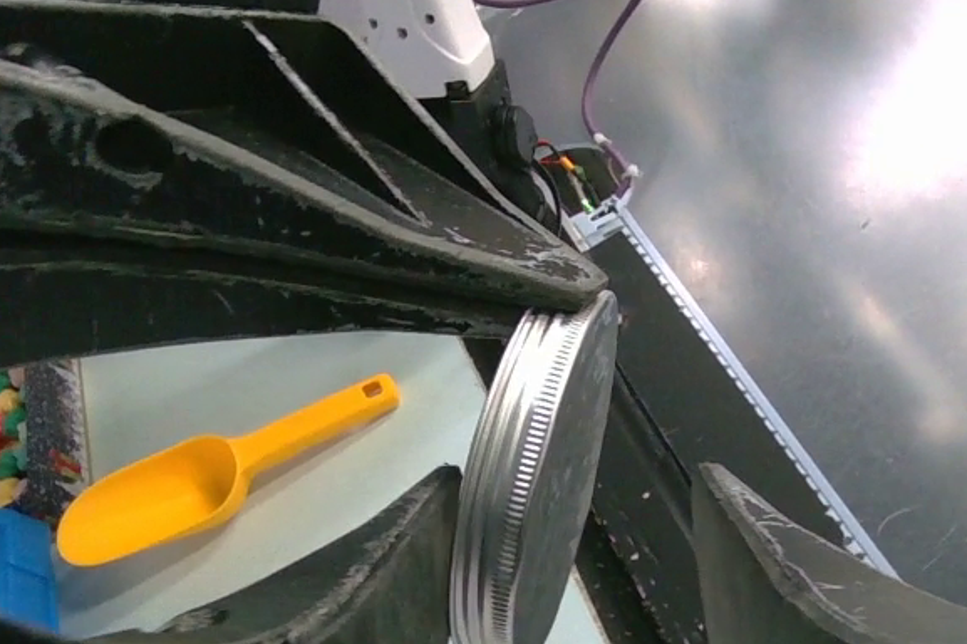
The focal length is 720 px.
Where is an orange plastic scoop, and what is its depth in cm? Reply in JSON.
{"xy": [171, 493], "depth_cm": 48.3}
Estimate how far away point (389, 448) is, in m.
0.500
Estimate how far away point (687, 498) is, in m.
0.438
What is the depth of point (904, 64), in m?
0.565
